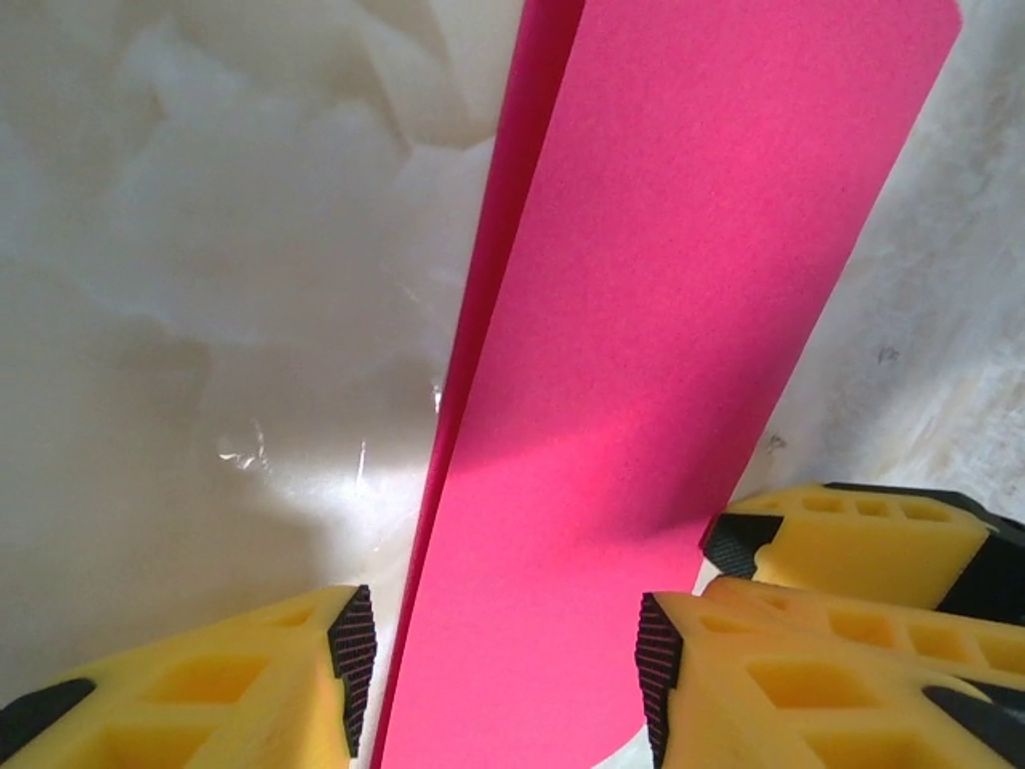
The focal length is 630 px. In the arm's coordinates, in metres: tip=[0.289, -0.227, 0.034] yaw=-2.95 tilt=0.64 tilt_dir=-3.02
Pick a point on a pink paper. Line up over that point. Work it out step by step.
Pink paper: pixel (727, 135)
Where the gripper would land: (436, 543)
Gap right in the picture ≈ 0.059 m
Gap up in the picture ≈ 0.062 m
Picture right, in the arm's axes = (cos(yaw), sin(yaw)) = (cos(-2.95), sin(-2.95)) = (-0.982, -0.190)
Picture up, in the arm's axes = (-sin(yaw), cos(yaw)) = (0.190, -0.982)
Move = gap right · picture right + gap up · picture up = 0.059 · (-0.982, -0.190) + 0.062 · (0.190, -0.982) = (-0.046, -0.072) m
New position = tip + move = (0.289, -0.227) + (-0.046, -0.072) = (0.243, -0.299) m
Length of the move = √((-0.046)² + (-0.072)²) = 0.085 m
Lined up before the move (within 0.02 m)? 0.085 ≥ 0.02, so no
